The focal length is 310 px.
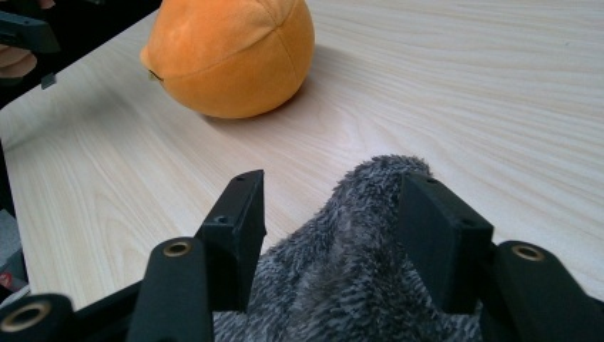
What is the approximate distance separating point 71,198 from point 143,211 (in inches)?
3.59

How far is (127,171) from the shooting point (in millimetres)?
280

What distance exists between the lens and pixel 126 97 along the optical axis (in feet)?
1.213

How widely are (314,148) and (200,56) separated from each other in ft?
0.331

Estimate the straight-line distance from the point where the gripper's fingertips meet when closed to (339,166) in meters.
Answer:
0.102

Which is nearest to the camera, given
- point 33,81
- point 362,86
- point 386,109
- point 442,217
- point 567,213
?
point 442,217

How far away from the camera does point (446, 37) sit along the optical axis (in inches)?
10.40

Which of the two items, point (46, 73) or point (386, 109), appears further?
point (46, 73)

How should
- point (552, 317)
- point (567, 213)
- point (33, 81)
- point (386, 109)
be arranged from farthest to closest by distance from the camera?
point (33, 81), point (386, 109), point (567, 213), point (552, 317)

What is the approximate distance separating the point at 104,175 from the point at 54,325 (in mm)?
276

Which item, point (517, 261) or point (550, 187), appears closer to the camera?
point (517, 261)

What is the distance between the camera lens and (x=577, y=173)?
0.535ft

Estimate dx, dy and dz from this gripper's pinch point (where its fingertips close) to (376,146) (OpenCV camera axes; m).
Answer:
(0.043, -0.024, 0.102)

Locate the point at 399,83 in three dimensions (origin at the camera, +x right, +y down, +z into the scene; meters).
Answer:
(0.078, -0.070, 0.246)

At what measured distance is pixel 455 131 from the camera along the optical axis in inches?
7.96

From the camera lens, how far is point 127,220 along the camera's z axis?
0.791ft

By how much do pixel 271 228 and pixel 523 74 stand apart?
0.204 metres

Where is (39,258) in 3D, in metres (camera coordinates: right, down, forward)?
(-0.207, 0.069, 0.243)

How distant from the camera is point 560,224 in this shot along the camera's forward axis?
5.94 inches

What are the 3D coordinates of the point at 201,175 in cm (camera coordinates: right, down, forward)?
(-8.0, 0.4, 24.7)

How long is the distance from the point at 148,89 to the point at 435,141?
12.79 inches

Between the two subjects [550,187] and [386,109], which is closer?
[550,187]

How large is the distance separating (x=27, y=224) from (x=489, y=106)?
387mm

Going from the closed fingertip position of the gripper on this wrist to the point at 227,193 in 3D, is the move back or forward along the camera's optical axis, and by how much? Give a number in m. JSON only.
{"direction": "back", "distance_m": 0.025}

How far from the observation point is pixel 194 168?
0.835 feet

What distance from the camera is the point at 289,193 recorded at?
21.1 cm

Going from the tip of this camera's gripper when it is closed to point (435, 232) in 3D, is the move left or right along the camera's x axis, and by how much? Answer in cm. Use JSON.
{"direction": "right", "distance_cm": 2.4}
